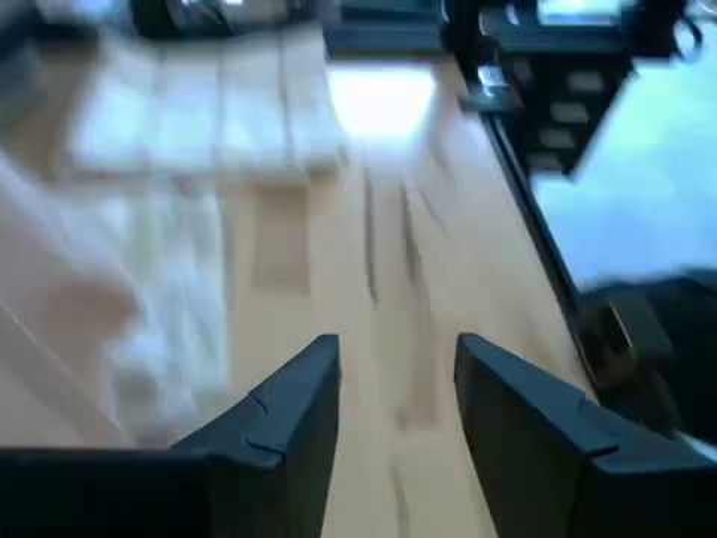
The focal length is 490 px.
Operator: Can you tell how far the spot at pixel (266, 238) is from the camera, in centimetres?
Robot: I'd estimate 38.3 centimetres.
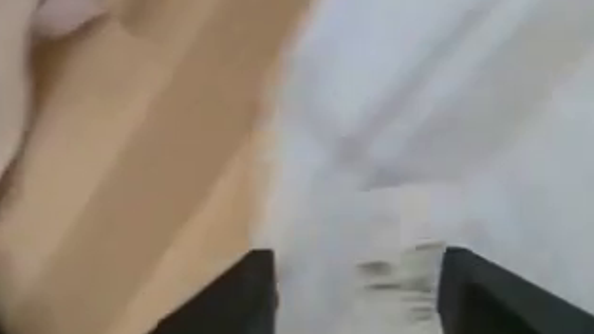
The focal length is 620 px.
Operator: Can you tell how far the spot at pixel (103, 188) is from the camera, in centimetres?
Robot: I'd estimate 24.0 centimetres.
